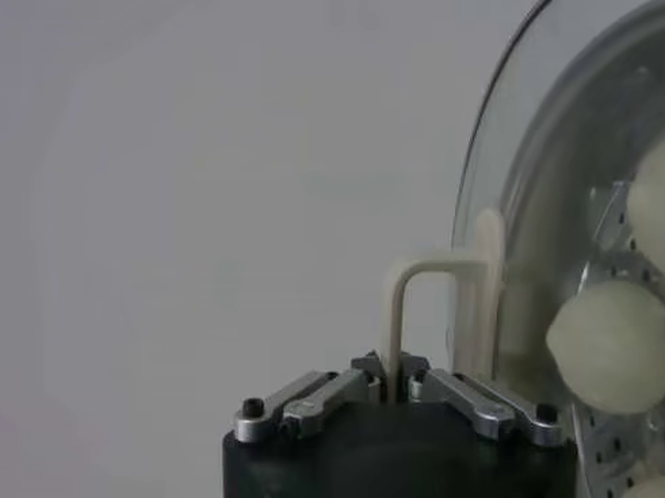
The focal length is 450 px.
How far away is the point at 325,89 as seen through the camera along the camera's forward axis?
0.514 m

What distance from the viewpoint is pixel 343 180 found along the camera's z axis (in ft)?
1.723

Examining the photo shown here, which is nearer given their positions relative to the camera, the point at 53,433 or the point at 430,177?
the point at 430,177

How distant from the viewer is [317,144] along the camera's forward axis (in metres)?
0.522

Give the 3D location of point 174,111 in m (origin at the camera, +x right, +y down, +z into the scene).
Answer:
(-0.180, -0.157, 0.527)

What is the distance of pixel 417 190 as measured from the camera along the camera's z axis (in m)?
0.522

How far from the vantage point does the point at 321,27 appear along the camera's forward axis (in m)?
0.506

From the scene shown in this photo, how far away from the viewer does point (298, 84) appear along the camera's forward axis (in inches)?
20.27

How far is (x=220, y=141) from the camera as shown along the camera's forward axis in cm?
52.8

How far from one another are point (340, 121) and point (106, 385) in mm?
431

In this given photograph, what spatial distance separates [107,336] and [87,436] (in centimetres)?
13.4

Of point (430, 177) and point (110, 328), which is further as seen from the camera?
point (110, 328)

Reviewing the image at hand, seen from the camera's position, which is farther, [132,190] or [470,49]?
[132,190]

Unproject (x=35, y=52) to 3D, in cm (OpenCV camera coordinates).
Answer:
(-33.3, -22.2, 53.0)

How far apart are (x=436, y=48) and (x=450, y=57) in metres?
0.019

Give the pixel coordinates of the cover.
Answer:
(545, 163)

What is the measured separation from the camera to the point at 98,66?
527 millimetres

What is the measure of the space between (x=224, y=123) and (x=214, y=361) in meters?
0.285
